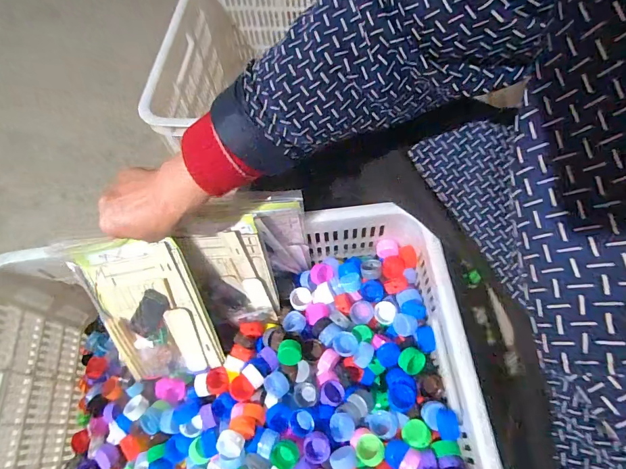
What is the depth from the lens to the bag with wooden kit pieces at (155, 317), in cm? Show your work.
Edges: (115, 239), (174, 373)
Actual size across the line of sight ≈ 19.4 cm
Size in the image = √((174 - 115)² + (373 - 239)²) = 146 px
Focal length ≈ 390 px
Depth = focal length · actual size / size in the image = 390 · 19.4 / 146 = 51.8 cm
